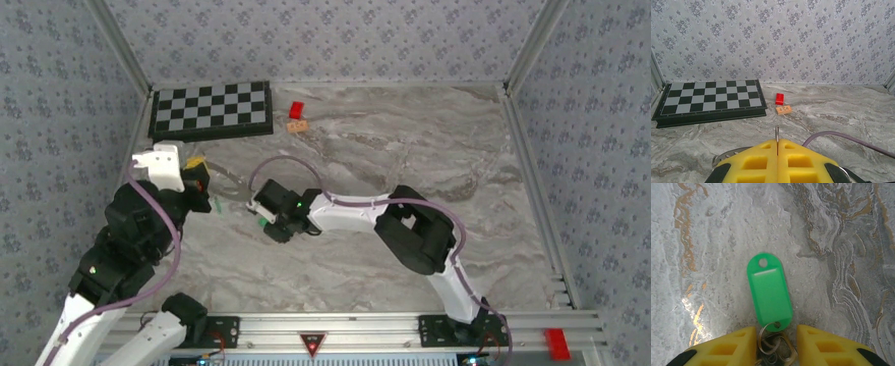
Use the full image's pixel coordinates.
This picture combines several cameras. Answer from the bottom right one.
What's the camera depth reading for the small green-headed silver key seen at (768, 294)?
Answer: 3.7 inches
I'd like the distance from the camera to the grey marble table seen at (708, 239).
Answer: 3.8 inches
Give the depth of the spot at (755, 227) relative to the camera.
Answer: 3.9 inches
